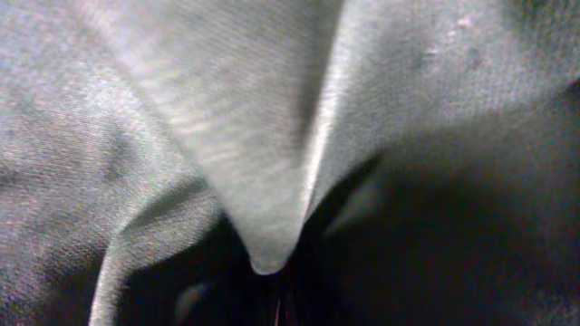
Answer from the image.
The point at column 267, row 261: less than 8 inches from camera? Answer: yes
